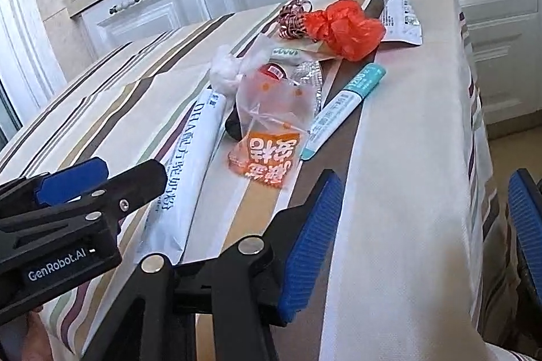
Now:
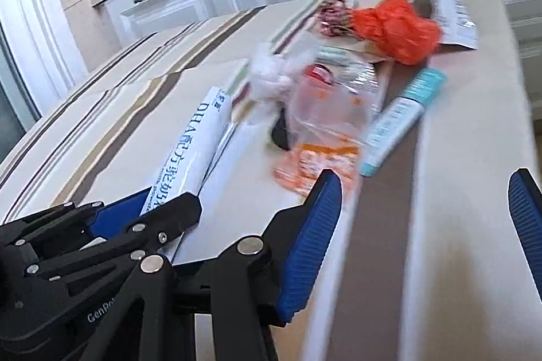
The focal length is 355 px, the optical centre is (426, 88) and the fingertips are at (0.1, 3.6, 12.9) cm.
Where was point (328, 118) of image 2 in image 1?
[272, 108]
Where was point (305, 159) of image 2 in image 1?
[253, 146]
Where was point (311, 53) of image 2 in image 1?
[266, 53]
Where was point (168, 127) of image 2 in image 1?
[140, 128]
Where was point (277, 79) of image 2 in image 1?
[234, 77]
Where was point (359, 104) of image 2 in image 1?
[301, 95]
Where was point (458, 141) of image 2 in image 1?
[395, 128]
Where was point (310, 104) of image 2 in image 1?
[255, 95]
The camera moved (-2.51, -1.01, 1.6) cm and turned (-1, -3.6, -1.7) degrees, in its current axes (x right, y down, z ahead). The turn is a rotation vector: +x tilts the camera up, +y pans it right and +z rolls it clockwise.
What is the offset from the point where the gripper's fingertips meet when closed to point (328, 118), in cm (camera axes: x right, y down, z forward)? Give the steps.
Match in image 1: (272, 108)
Lens distortion: too large to triangulate
Depth ≈ 17.7 cm
Right of the camera = (x - centre x) × depth / focal length = (328 - 426) × 17.7 / 355 = -4.9 cm
Down from the camera = (y - centre y) × depth / focal length = (118 - 88) × 17.7 / 355 = 1.5 cm
Offset = (right, down, depth) - fingertips = (-4.9, 1.5, 17.7) - (0.1, 3.6, 12.9) = (-5.0, -2.1, 4.8) cm
Between the fingers? no
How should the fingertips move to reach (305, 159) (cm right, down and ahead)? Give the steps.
Match in image 1: (253, 146)
Lens distortion: too large to triangulate
Depth ≈ 17.7 cm
Right of the camera ≈ -6.4 cm
Down from the camera ≈ 3.8 cm
Offset = (right, down, depth) - fingertips = (-6.4, 3.8, 17.7) - (0.1, 3.6, 12.9) = (-6.5, 0.2, 4.8) cm
Between the fingers? no
